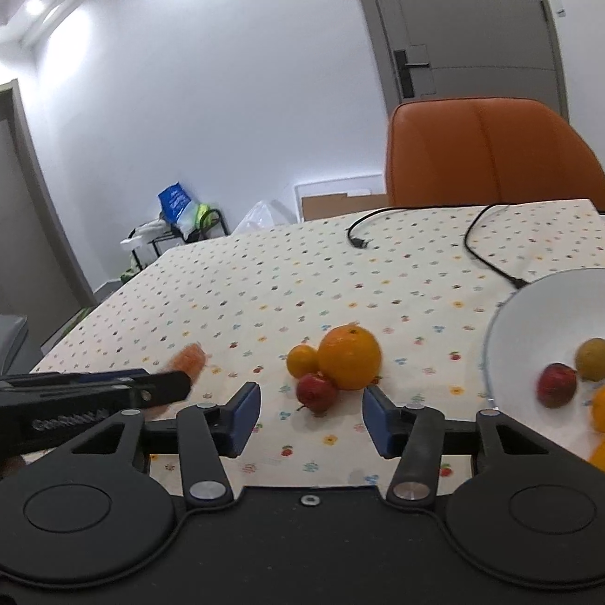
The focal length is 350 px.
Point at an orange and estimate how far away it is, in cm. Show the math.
Position in the image: (348, 349)
Opposite edges: (326, 333), (373, 378)
Size in pixels = sqrt((373 - 326)**2 + (378 - 333)**2) = 65 px
Physical size ~ 4.1 cm
Distance = focal length * physical size / size in pixels = 350 * 4.1 / 65 = 22.1 cm
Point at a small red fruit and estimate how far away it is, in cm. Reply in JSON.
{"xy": [557, 381], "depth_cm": 14.7}
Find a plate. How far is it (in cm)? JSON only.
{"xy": [539, 328], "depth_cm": 18.5}
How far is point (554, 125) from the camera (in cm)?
47.3
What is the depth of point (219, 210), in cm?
190.2
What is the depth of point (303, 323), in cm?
29.4
